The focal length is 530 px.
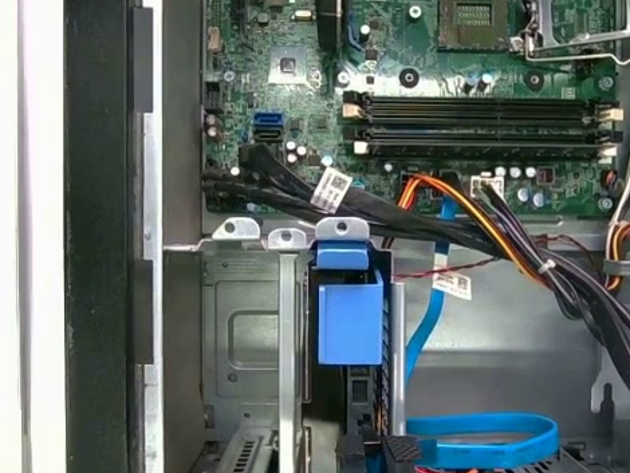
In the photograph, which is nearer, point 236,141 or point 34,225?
point 236,141

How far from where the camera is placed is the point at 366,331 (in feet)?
0.567

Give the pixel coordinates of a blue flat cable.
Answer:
(477, 437)

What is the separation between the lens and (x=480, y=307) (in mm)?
330

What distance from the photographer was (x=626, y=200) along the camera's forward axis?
0.987ft

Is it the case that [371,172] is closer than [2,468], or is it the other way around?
[371,172]

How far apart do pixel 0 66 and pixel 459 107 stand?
28.3cm

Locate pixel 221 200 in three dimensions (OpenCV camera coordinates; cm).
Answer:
(-5.3, -2.1, 30.9)

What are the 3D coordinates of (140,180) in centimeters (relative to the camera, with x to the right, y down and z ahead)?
(-5.3, -1.7, 16.4)

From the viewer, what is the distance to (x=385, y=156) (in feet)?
1.018

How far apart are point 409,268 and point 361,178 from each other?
2.41 inches

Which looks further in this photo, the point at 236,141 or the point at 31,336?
the point at 31,336

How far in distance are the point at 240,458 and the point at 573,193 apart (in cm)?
24.5

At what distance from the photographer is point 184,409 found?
0.270 m

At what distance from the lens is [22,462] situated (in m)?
0.334

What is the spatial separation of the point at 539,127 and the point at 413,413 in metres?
0.190

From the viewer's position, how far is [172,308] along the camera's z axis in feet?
0.840

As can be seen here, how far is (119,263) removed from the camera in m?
0.158
